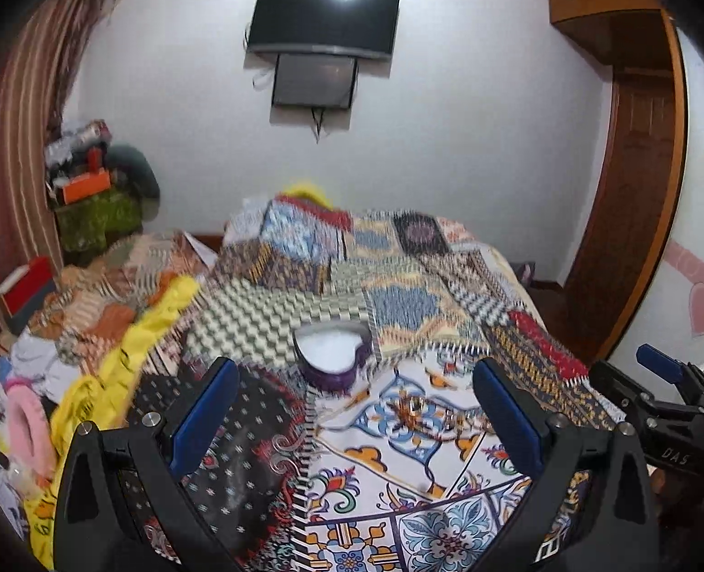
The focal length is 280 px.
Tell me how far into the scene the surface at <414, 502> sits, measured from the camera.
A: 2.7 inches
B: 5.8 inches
B
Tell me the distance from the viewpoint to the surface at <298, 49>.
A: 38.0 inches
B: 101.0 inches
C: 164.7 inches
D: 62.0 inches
A
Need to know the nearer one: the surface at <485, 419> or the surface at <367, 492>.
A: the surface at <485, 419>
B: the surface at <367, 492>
B
